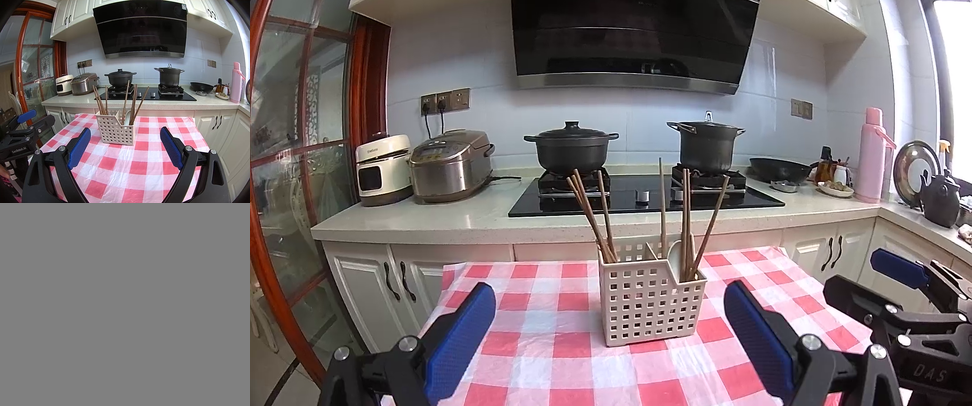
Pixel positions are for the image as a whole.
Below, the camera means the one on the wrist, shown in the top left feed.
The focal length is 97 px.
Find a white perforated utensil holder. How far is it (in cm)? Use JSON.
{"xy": [116, 132], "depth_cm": 37.2}
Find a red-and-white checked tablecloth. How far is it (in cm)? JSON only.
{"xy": [132, 164], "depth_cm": 29.3}
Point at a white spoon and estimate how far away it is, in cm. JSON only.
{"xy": [128, 119], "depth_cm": 40.8}
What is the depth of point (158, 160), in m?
0.29
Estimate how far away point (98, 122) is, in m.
0.37
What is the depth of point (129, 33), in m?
0.77
